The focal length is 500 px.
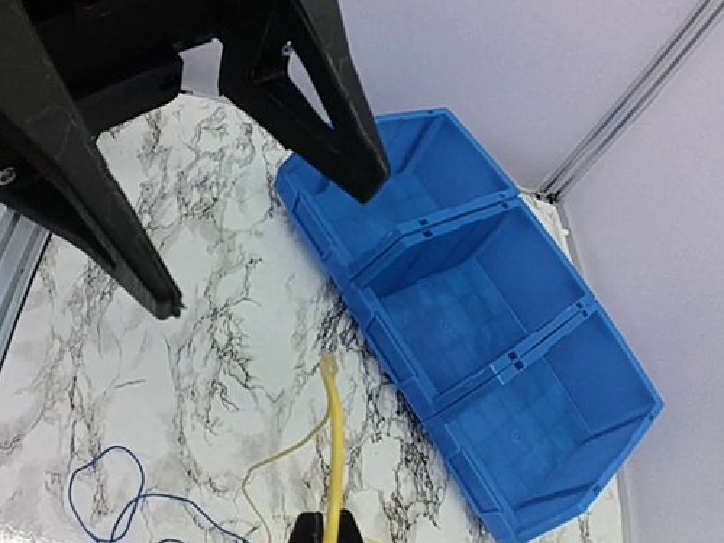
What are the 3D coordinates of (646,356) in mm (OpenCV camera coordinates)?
(388, 113, 599)

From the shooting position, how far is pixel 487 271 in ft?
2.101

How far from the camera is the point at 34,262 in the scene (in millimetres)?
422

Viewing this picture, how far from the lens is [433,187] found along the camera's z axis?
672 mm

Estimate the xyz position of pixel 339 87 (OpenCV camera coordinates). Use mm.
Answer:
(-5, -46, 121)

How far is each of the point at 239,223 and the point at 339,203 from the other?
0.130 meters

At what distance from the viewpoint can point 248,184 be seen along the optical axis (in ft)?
1.903

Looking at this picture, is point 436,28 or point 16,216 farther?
point 436,28

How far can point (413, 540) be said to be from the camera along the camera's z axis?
1.384ft

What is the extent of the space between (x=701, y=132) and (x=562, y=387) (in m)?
0.401

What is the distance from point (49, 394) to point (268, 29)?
1.244 feet

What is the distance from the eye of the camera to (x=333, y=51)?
0.392ft

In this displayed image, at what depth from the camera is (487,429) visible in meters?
0.518

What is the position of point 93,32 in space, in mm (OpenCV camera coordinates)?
(-73, -67, 114)

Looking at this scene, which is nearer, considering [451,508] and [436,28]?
[451,508]

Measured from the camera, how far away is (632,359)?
50.8 centimetres

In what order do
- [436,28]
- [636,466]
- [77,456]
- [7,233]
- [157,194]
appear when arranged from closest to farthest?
[77,456] < [7,233] < [157,194] < [636,466] < [436,28]

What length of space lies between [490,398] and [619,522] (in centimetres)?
24.9

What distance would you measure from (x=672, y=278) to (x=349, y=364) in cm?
44.7

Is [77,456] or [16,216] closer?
[77,456]

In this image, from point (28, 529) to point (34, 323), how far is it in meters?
0.188

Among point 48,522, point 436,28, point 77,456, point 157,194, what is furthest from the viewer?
point 436,28

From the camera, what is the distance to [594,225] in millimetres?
759
